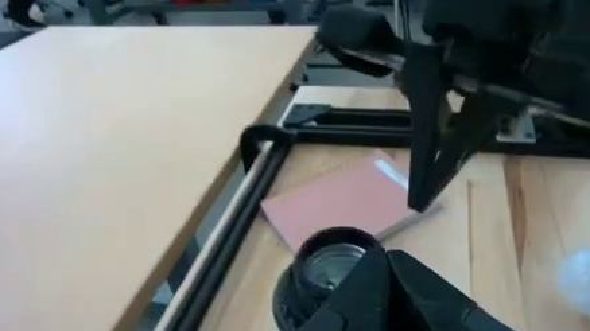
The depth of the spot at (294, 62) is 0.849 metres.
Measured in 3D, the distance from the spot at (294, 62) to the spot at (0, 129) is 0.499 metres.
The depth of the spot at (434, 328) is 0.063 metres.
The camera is separated from the spot at (309, 224) by 0.482 metres.
The spot at (0, 129) is at a depth of 0.762 metres.
In this image, the depth of the spot at (276, 105) is roughly 0.755 metres.
The spot at (406, 168) is at a depth of 0.540 metres.
